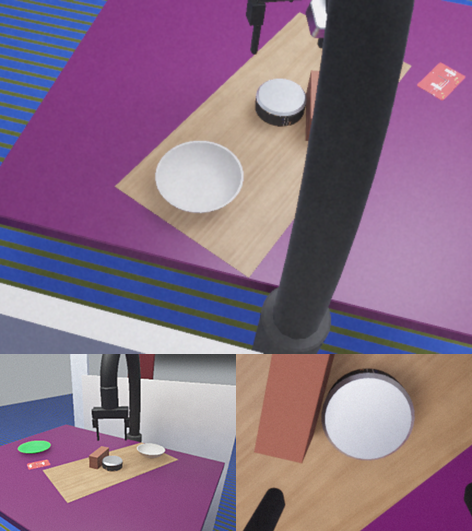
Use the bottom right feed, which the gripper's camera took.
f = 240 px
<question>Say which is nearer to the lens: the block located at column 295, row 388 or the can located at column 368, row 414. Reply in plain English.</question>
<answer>The closer one is the block.</answer>
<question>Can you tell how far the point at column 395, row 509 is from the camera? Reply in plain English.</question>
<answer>Maybe 30.3 centimetres.</answer>
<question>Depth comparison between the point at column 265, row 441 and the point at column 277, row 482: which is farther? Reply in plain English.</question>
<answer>The point at column 277, row 482 is the more distant one.</answer>
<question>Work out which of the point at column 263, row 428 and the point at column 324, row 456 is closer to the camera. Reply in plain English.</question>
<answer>The point at column 263, row 428 sits closer.</answer>
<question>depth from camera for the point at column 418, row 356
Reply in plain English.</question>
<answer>About 22.2 centimetres from the camera.</answer>
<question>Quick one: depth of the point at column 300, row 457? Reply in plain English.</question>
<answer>Estimated at 20.9 centimetres.</answer>
